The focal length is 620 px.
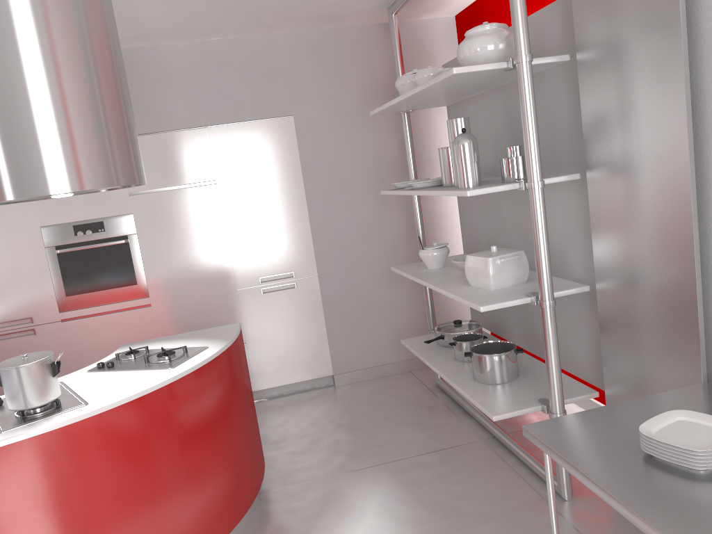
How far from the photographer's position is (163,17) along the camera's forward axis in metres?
3.54

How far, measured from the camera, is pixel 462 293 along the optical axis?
9.86 ft

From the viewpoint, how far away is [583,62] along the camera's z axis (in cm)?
252

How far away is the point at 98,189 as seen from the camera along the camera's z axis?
8.12 ft

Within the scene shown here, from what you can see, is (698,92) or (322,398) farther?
(322,398)

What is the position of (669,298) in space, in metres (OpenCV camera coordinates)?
(1.15, 0.12, 2.26)

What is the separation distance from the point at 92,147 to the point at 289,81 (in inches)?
93.5

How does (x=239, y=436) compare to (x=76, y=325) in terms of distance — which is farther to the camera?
(x=76, y=325)

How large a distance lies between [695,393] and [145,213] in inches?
137

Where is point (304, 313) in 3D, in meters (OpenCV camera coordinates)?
(-0.38, 0.34, 4.58)

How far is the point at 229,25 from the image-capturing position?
3.91 metres

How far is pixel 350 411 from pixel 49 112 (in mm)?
2739

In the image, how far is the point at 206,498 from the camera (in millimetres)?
2601

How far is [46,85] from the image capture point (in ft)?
6.91

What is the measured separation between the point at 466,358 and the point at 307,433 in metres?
1.14

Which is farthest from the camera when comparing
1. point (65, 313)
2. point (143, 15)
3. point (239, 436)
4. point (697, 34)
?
point (65, 313)

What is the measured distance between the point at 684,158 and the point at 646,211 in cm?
28

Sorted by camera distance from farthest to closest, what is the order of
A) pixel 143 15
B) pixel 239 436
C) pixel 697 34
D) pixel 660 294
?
pixel 143 15 → pixel 239 436 → pixel 660 294 → pixel 697 34

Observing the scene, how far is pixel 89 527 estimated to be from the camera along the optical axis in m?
2.20

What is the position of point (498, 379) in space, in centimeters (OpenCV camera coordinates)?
(72, 58, 314)

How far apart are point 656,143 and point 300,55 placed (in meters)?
2.81

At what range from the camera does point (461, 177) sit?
9.33ft

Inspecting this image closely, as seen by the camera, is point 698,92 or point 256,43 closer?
point 698,92
